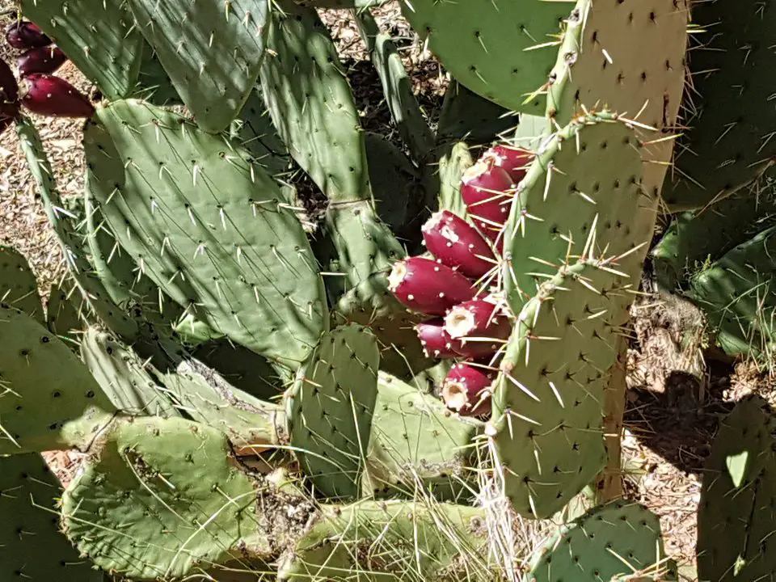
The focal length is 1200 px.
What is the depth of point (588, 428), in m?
0.807
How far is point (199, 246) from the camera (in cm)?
91.9
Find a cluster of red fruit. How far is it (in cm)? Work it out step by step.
Position in the image: (464, 281)
Endpoints: (449, 407), (491, 148)
Size in pixels = sqrt((491 - 449)^2 + (407 - 148)^2) = 262 px
Actual size: about 18.3 cm
Distance from the camera = focal length * actual size / size in pixels = 1200 * 18.3 / 262 = 83.8 cm
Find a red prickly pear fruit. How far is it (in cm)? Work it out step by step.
Position in the image: (487, 196)
Endpoints: (482, 157), (493, 240)
Size in pixels = sqrt((493 - 482)^2 + (240 - 157)^2) = 84 px
Actual size: about 5.8 cm
Distance from the camera = focal length * actual size / size in pixels = 1200 * 5.8 / 84 = 82.9 cm
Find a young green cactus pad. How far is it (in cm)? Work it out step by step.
Position in the image: (208, 229)
Endpoints: (99, 112), (314, 343)
Size in pixels = sqrt((314 - 99)^2 + (343 - 112)^2) = 316 px
Actual size: about 24.2 cm
Distance from the camera = focal length * actual size / size in pixels = 1200 * 24.2 / 316 = 91.9 cm
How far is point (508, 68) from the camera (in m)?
0.859
